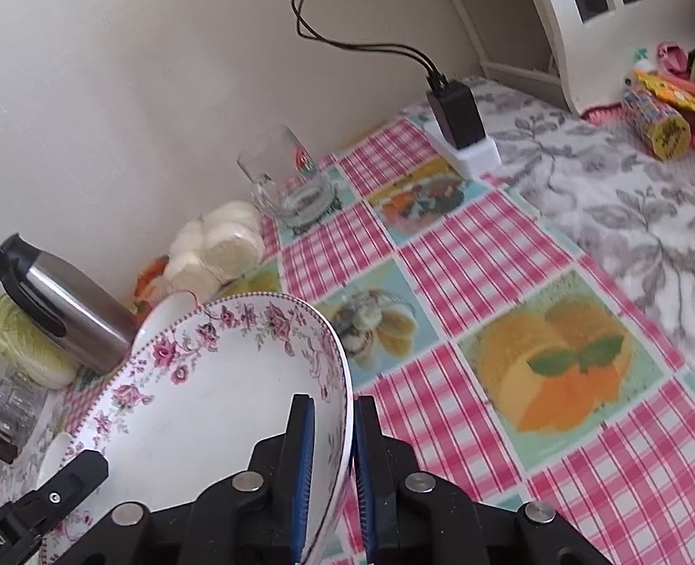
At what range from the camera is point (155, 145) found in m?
0.571

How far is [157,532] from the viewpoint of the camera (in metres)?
0.062

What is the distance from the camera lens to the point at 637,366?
0.204 metres

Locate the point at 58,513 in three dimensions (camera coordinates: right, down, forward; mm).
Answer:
(-129, 102, 116)

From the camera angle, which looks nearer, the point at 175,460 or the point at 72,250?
the point at 175,460

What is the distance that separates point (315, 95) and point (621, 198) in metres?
0.489

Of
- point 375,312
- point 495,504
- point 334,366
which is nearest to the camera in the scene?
point 334,366

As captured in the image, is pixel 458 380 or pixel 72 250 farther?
pixel 72 250

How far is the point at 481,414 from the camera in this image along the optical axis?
245mm

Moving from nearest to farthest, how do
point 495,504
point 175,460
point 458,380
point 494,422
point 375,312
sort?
point 175,460, point 495,504, point 494,422, point 458,380, point 375,312

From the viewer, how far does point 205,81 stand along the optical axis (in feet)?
1.757

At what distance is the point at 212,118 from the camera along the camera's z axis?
22.59 inches

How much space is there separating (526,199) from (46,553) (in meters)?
0.445

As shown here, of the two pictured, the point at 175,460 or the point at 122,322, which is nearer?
the point at 175,460

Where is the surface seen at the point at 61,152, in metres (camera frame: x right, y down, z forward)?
(-0.485, -0.233, 0.515)

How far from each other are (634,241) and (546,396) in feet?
0.506

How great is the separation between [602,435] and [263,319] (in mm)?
213

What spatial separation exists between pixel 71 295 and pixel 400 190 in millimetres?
504

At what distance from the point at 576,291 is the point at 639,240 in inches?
3.07

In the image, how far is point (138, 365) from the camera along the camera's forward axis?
202mm

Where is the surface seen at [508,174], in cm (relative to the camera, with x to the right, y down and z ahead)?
(17.2, -11.6, 38.3)

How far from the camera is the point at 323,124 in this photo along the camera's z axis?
63.0 cm

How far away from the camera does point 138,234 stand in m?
0.647
